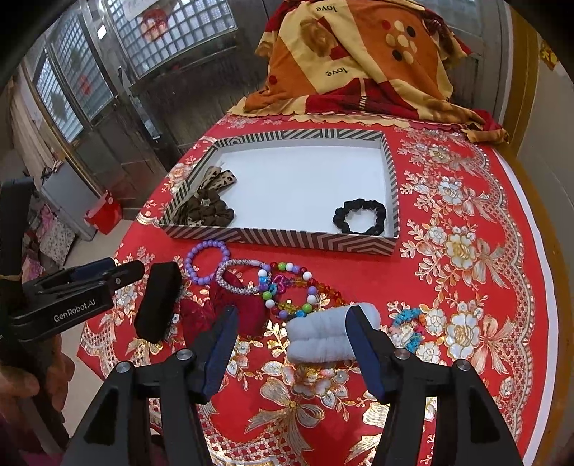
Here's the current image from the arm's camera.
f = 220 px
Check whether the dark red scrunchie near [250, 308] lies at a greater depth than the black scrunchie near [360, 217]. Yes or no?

No.

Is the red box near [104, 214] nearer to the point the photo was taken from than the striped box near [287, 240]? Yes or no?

No.

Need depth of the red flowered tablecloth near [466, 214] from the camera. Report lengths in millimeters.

It's about 241 mm away.

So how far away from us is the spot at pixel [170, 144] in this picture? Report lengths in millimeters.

1060 mm or so.

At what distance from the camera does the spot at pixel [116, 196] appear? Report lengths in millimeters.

1809 mm or so.

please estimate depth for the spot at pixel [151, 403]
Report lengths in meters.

About 0.189 m.

